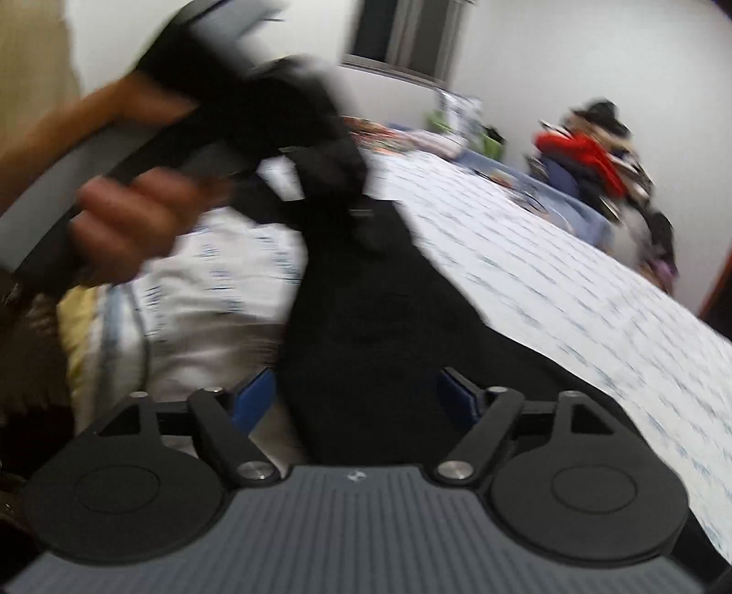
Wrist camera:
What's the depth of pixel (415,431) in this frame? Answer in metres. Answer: About 0.174 m from the camera.
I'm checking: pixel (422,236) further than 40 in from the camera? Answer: no
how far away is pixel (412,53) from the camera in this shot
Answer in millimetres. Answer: Close to 2246 mm.
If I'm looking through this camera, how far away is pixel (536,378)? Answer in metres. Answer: About 0.241 m from the camera.
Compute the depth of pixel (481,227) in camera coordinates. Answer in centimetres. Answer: 55.6 cm, roughly.
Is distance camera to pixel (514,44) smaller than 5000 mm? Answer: yes
